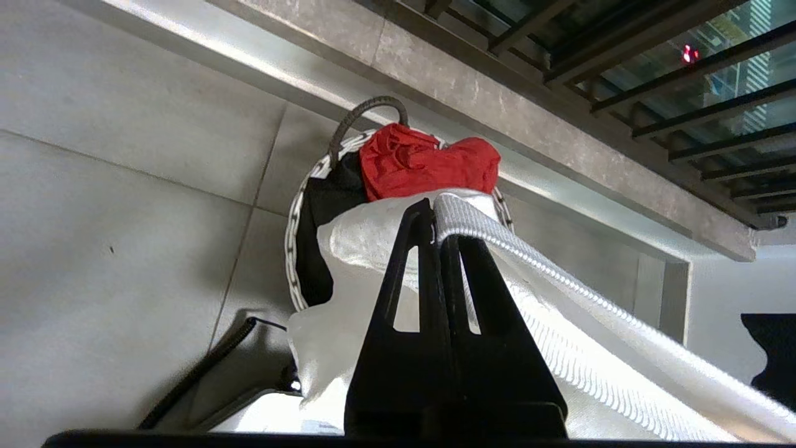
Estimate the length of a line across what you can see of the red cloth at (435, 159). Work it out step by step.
Real span ≈ 20.8 cm
Opposite edges: (360, 164), (499, 155)
Span in pixels = √((499 - 360)² + (164 - 155)²) = 139 px
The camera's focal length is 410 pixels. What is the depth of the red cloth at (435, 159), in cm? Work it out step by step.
Distance = focal length · real span / span in pixels = 410 · 20.8 / 139 = 61.4 cm
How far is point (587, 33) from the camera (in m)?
0.682
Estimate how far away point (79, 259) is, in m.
0.696
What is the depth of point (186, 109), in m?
0.789
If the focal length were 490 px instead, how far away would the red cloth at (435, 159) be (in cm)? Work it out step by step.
Distance = focal length · real span / span in pixels = 490 · 20.8 / 139 = 73.3 cm
